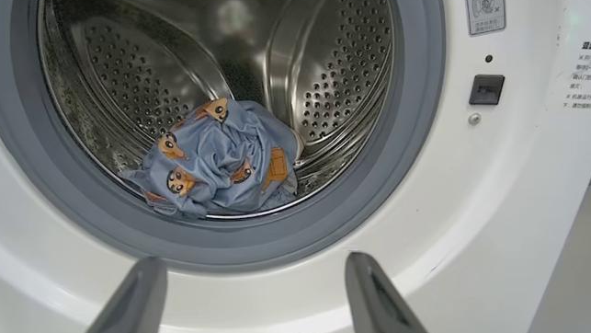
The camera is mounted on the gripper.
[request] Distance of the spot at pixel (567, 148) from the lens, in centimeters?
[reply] 33.9 cm
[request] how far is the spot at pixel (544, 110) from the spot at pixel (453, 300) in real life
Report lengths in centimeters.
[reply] 17.5 cm
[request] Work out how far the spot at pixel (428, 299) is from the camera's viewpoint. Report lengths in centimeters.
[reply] 39.3 cm
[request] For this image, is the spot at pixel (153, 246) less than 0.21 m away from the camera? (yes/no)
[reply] No
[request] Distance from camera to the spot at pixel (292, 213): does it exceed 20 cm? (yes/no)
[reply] Yes
